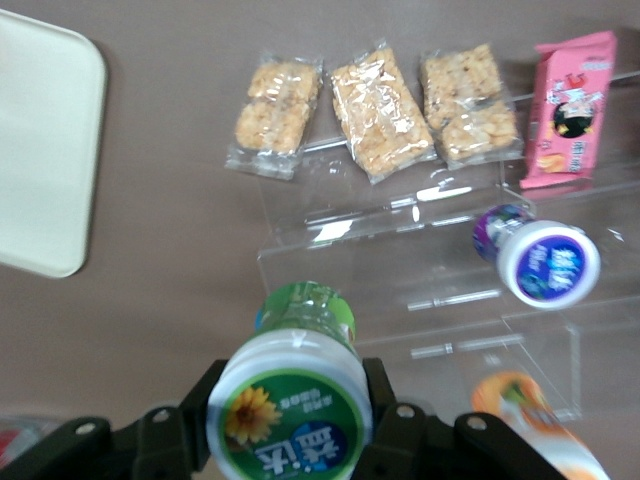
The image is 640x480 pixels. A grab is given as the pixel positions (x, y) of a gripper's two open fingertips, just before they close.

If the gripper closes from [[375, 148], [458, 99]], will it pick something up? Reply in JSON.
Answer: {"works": false, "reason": "finger_hits_object"}

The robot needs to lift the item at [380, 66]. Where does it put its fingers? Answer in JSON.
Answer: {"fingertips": [[338, 142], [419, 103]]}

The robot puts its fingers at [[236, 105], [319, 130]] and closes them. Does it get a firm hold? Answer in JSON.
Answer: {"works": true}

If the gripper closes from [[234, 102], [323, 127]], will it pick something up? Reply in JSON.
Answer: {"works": true}

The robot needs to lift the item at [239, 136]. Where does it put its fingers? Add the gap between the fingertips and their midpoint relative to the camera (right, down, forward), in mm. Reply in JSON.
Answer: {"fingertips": [[234, 103], [322, 126]], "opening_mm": 87, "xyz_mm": [-44, -121, 369]}

